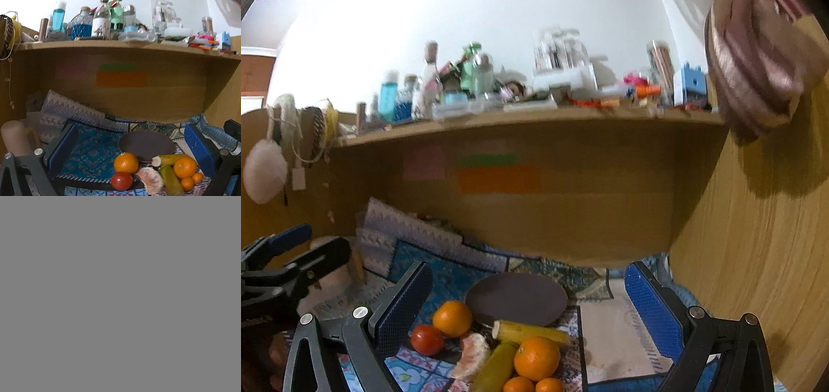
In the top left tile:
Q: how far the red tomato seen at <121, 180> from the surface at <49, 110>
Give it in cm. Number only.
A: 26.4
Q: What depth does the camera see the dark round plate seen at <146, 144> at (cm)? Number only.
A: 44.1
Q: Compute the norm of the vector from the dark round plate seen at <146, 144> to the wooden shelf seen at <127, 46>. Give it in cm. Number only.
A: 34.6
Q: Camera-to-peeled citrus segment seen at <151, 179> range (cm)? Number only.
A: 26.3
Q: how far away is the red tomato seen at <121, 180> from the camera in this shot
Give it in cm. Number only.
A: 24.3
Q: Measured from the camera, is the wooden shelf seen at <127, 46> farther than the surface at <127, 5>?
A: No
